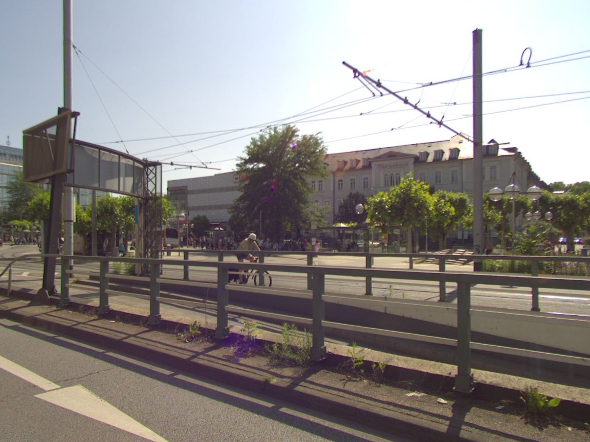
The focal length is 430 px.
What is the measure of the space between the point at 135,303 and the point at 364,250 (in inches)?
1325

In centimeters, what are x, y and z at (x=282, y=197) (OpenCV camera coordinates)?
(-161, -275, 5075)

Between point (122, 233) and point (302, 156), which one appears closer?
point (122, 233)

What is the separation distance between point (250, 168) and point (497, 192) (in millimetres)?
40014

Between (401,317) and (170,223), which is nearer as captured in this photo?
(401,317)

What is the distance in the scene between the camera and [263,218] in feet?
166

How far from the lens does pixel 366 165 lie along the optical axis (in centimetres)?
7868

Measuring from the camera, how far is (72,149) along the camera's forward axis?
27.5ft

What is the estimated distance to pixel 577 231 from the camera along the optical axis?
45157 millimetres

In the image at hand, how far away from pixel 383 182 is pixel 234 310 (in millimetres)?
67682

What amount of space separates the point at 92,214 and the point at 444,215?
81.3 feet

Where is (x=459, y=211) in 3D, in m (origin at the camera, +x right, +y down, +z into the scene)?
(18.21, -1.02, 50.20)

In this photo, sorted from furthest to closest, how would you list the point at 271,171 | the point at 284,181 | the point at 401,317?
the point at 271,171 > the point at 284,181 > the point at 401,317

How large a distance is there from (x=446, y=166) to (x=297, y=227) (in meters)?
33.5

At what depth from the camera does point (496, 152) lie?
69302 mm

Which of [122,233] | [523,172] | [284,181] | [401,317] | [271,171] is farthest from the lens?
[523,172]

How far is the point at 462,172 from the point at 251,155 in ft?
118

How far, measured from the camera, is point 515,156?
7345 cm

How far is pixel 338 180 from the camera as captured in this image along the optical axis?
3165 inches

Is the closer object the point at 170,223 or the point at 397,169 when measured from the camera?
the point at 170,223

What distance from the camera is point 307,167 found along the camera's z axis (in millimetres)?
49458

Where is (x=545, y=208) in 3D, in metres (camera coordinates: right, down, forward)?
(24.71, -1.15, 45.79)

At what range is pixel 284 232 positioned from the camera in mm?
50410
